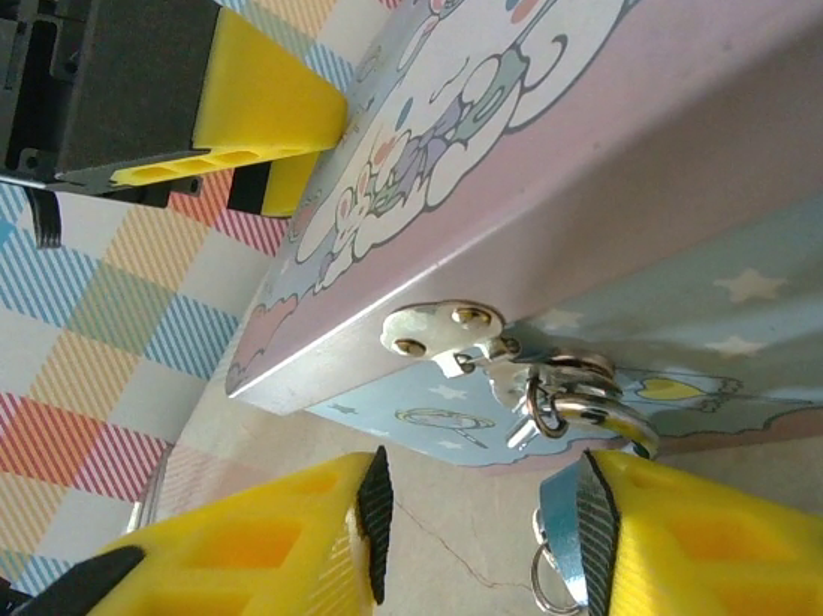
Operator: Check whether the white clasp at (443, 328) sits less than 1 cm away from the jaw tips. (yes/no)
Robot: no
